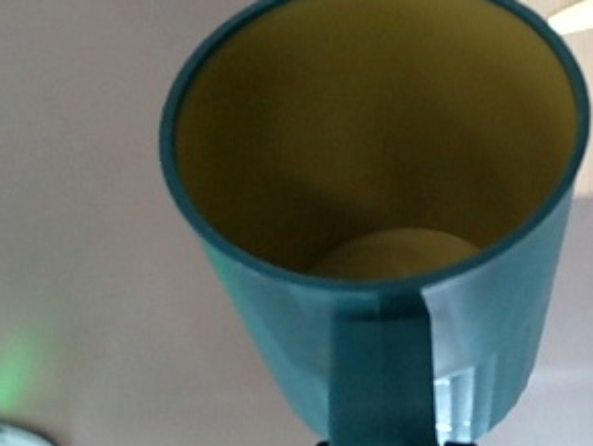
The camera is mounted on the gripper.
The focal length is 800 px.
> Where in the image do you see a handle, and how far from the camera (in centimetres)? Return JSON.
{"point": [383, 416], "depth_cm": 12}
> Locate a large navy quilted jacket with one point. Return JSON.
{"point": null}
